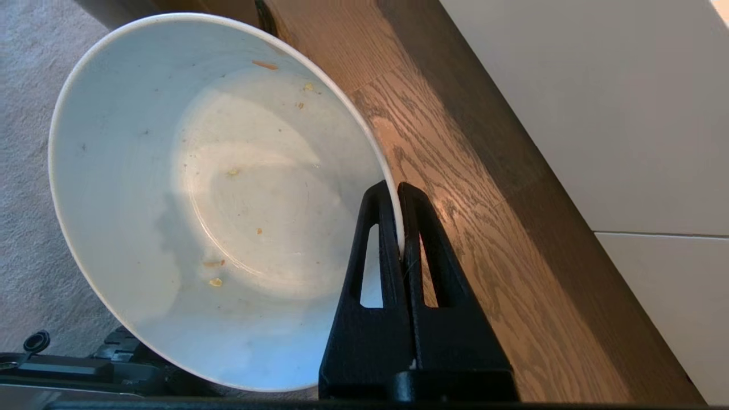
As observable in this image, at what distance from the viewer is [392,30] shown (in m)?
0.662

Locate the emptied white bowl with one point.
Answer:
(216,194)

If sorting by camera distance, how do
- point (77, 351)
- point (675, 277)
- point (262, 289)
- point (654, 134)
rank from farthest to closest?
point (77, 351)
point (675, 277)
point (654, 134)
point (262, 289)

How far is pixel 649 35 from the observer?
0.300 m

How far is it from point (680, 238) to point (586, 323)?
307mm

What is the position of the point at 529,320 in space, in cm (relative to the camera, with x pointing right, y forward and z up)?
(28.8, 64.3, -19.9)

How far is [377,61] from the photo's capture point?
0.658m

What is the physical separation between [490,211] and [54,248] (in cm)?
74.8

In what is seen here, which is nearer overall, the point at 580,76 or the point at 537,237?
the point at 580,76

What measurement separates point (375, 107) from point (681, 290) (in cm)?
50.9

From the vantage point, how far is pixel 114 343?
0.509 meters

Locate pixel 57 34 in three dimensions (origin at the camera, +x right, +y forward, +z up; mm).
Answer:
(-541, 639, 303)

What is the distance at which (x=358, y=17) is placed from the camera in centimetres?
66.1

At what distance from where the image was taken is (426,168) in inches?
25.55

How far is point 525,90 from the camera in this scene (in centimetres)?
49.4

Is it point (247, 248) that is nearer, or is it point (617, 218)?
point (247, 248)

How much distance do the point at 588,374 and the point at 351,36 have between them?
0.734 m

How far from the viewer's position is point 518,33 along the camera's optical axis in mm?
439
